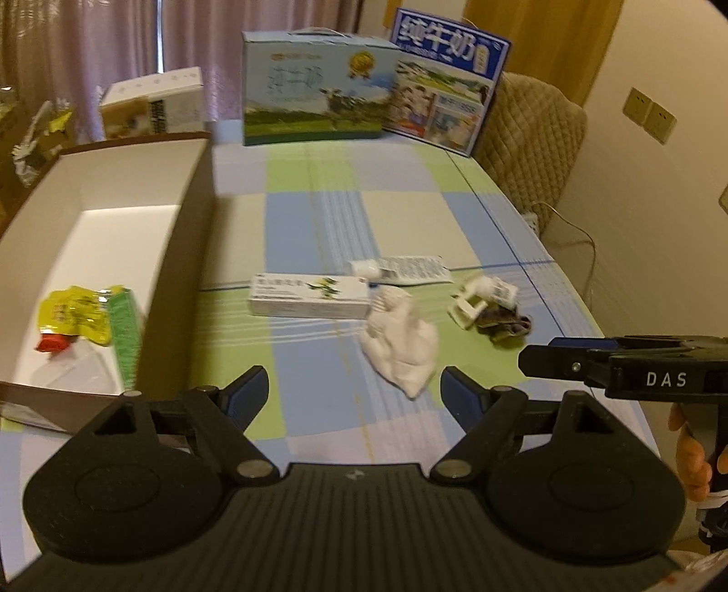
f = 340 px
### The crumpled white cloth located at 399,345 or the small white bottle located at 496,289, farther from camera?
small white bottle

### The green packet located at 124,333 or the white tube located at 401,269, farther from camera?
white tube

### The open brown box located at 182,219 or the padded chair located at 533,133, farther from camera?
padded chair

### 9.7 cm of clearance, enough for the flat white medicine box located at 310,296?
Yep

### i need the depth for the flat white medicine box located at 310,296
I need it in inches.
13.3

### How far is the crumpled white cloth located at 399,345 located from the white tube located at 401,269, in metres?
0.130

